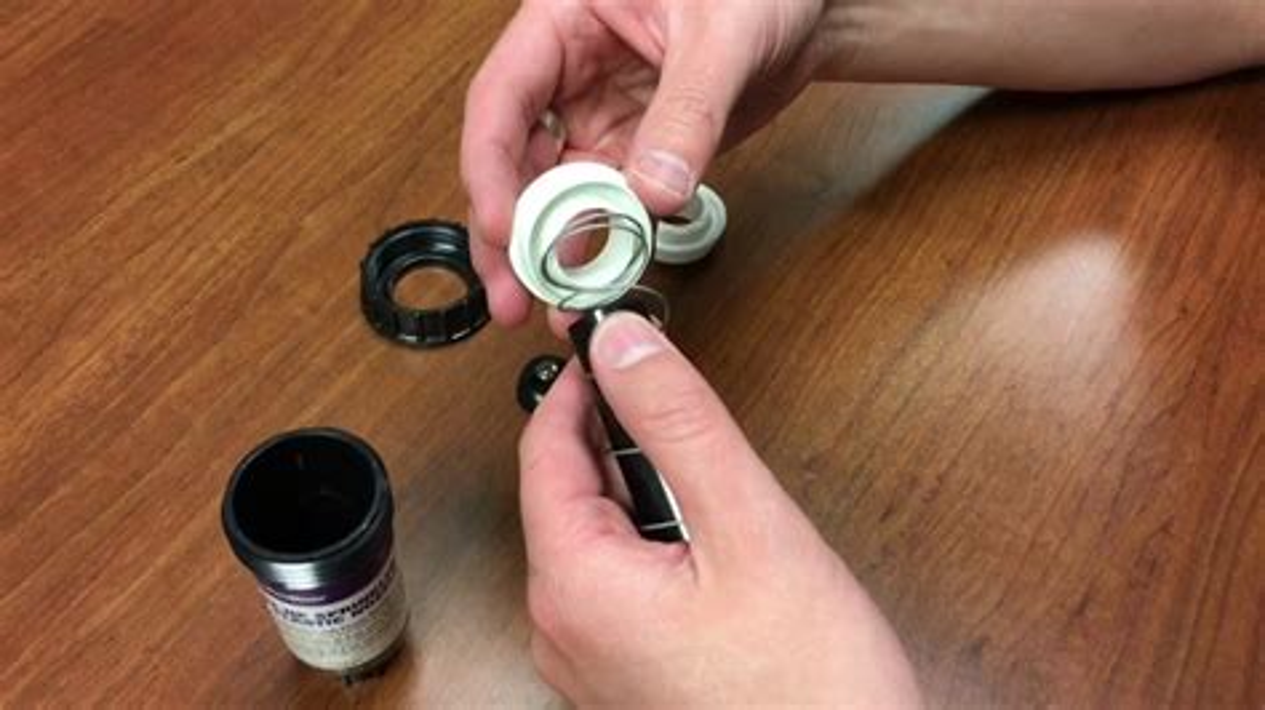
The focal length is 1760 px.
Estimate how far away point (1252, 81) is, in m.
0.663
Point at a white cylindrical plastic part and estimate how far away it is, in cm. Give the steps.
Position in the image: (556, 225)
Edge pixels: (551, 302), (604, 166)
Apparent size = sqrt((604 - 551)^2 + (302 - 166)^2) = 146 px
Real size: about 4.1 cm
Depth = focal length * real size / apparent size = 1760 * 4.1 / 146 = 49.4 cm
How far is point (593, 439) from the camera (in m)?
0.502
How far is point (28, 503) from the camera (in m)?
0.530
